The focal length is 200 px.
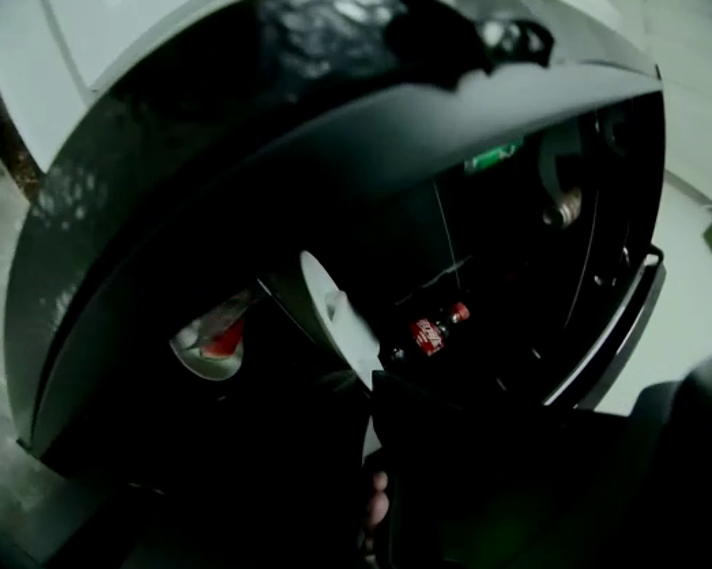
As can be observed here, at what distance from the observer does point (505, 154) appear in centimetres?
19.0

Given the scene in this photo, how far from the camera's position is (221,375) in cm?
24.0

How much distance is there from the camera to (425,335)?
0.862ft

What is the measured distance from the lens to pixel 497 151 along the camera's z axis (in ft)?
0.597

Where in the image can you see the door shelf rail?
(614,335)

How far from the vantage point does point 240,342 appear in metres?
0.299

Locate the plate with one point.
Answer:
(336, 315)

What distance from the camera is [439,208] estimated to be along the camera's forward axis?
0.932 ft

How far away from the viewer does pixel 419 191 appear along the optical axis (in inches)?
10.27
